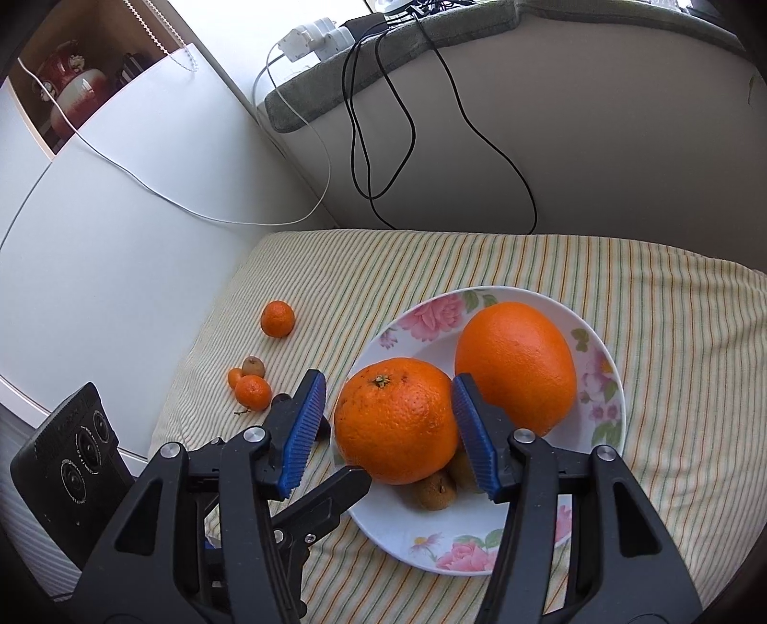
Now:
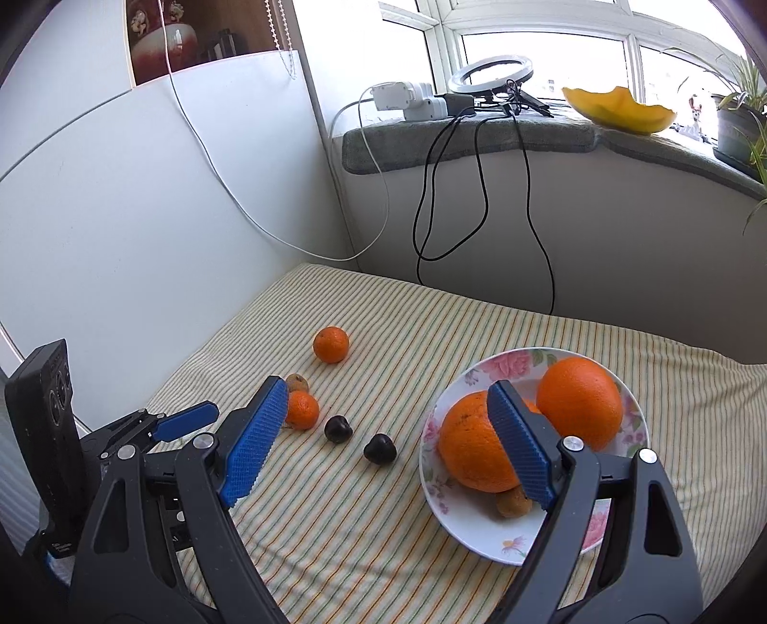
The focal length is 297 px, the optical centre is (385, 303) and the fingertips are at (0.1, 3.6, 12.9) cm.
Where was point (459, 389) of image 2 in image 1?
[371, 355]
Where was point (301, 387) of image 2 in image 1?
[253, 369]
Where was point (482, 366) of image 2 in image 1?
[401, 322]
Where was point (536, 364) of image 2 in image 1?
[470, 310]
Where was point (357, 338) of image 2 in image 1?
[302, 305]
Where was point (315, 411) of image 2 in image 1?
[265, 392]
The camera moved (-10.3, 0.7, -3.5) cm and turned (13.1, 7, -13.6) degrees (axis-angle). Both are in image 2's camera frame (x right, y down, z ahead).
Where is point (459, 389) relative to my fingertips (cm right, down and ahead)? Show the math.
In image 1: (371, 355)
Lens distortion: small
With the camera's turn undone = (371, 355) rotated by (-13.1, -7, 13.6) degrees = (311, 420)
Disparity in x = 311 - 459 = -148 px
Pixels from centre = 311 - 385 = -74 px
Depth = (focal length * move right - pixels from centre * move ahead) / disparity = (297 * (-10.3) - (-74) * (-3.5)) / (-148) = (-3059.1 - 259) / (-148) = -3318.1 / (-148) = 22.4 cm
Right of the camera: about 6.0 cm
Down from the camera: about 6.8 cm
From the fingertips = (right, down, depth) - fingertips = (6.0, 6.8, 22.4) - (0.1, 3.6, 12.9) = (5.9, 3.2, 9.5) cm
Between the fingers? no
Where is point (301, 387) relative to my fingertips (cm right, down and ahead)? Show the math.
In image 1: (253, 369)
Lens distortion: too large to triangulate
Estimated depth: about 27.4 cm
Right of the camera: about -8.2 cm
Down from the camera: about 8.2 cm
From the fingertips = (right, down, depth) - fingertips = (-8.2, 8.2, 27.4) - (0.1, 3.6, 12.9) = (-8.3, 4.6, 14.5) cm
Between the fingers? no
